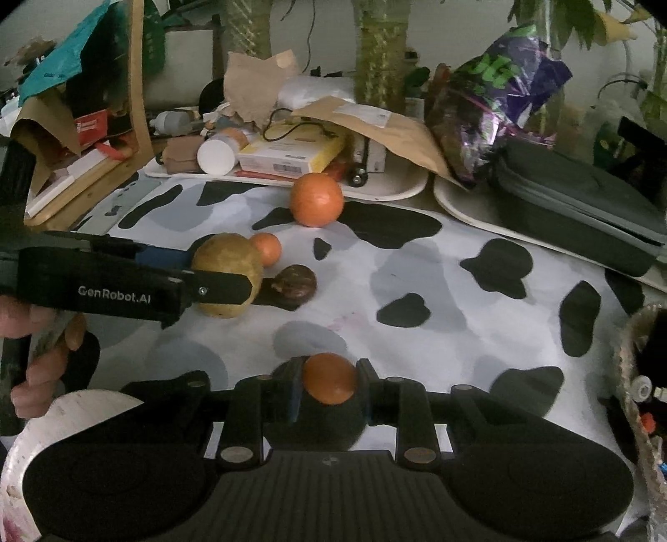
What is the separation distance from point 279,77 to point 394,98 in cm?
17.9

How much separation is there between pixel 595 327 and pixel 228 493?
279mm

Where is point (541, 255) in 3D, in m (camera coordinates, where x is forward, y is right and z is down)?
(0.242, 0.196, -0.032)

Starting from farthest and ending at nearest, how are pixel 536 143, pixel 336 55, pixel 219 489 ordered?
1. pixel 336 55
2. pixel 536 143
3. pixel 219 489

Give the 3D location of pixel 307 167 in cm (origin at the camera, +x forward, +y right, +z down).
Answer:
(33.4, -2.7, -13.9)

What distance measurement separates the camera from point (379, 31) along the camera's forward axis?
301mm

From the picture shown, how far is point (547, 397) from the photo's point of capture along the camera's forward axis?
16.2 centimetres

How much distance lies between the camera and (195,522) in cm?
3.6

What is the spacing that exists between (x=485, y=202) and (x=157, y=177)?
17.12 inches

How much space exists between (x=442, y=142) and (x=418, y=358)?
25.3 cm

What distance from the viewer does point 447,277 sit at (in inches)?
9.23

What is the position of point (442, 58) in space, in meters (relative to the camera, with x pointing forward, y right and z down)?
(0.627, 0.299, -0.623)

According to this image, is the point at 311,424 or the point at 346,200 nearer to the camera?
the point at 311,424

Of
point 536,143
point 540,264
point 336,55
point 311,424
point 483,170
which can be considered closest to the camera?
point 311,424

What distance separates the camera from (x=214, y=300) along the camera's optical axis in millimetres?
169

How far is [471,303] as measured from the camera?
217mm

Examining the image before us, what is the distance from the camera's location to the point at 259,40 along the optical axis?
0.379 m

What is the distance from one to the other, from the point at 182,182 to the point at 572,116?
64.9 centimetres

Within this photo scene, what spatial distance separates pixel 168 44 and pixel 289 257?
91.1 cm

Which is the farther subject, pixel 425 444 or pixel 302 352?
pixel 302 352

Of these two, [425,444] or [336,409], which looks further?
[336,409]

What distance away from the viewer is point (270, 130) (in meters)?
0.380

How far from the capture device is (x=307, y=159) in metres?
0.332
